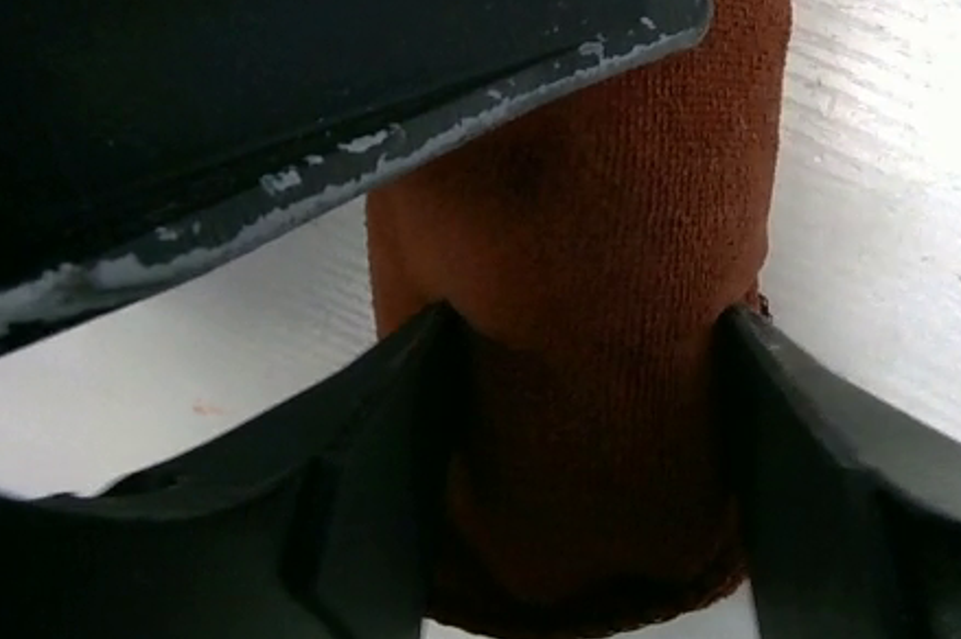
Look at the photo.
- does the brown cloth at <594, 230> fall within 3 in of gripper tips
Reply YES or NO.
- YES
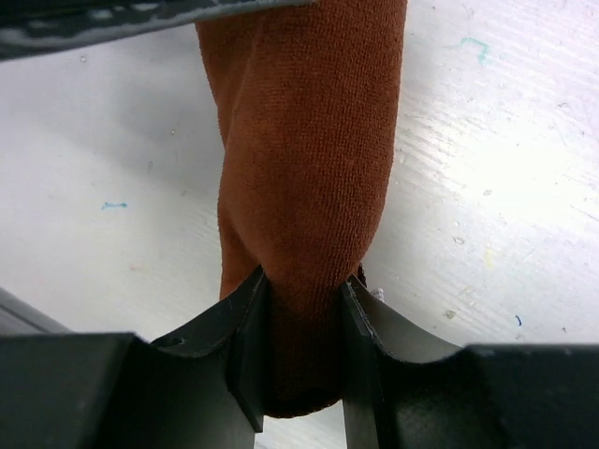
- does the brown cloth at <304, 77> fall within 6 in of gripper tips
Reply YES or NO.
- YES
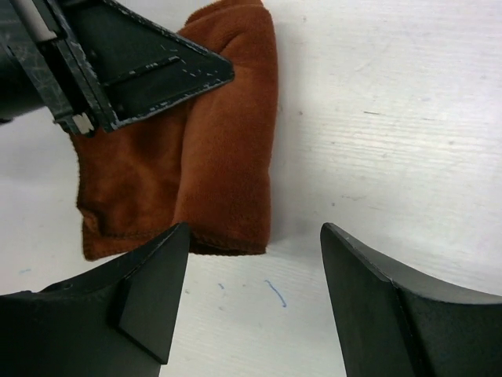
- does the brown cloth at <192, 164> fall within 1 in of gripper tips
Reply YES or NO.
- NO
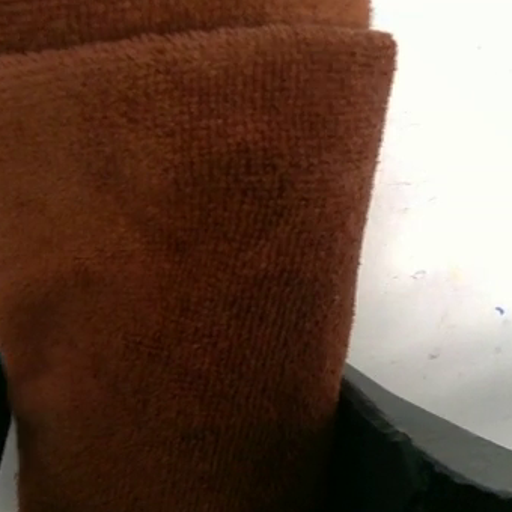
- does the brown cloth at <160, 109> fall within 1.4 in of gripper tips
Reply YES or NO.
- NO
